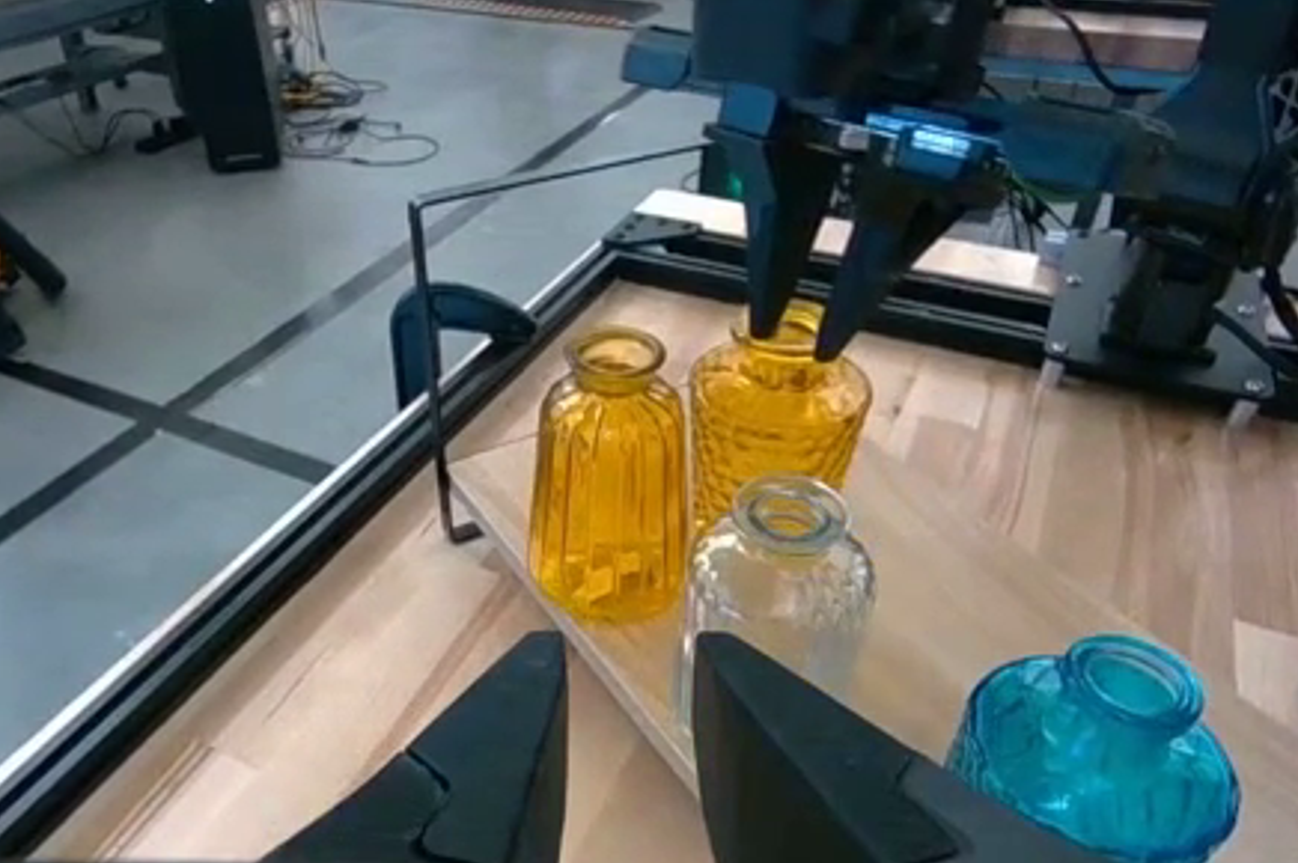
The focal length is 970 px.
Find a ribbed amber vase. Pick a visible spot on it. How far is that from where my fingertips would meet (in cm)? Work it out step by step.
Where the fingertips would meet: at (643, 677), depth ≈ 11.0 cm
Ribbed amber vase: at (608, 474), depth ≈ 35.9 cm
Ahead = object depth - fingertip depth = 35.9 - 11.0 = 24.9 cm
Right of the fingertips ≈ 1.0 cm
Down from the fingertips ≈ -3.2 cm
Straight-line distance = √(ahead² + right² + down²) = √(24.9² + 1.0² + (-3.2)²) = 25.1 cm
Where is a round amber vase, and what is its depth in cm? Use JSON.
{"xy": [775, 415], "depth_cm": 35.6}
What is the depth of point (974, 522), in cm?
43.7
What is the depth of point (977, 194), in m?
0.300
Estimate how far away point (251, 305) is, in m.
2.564
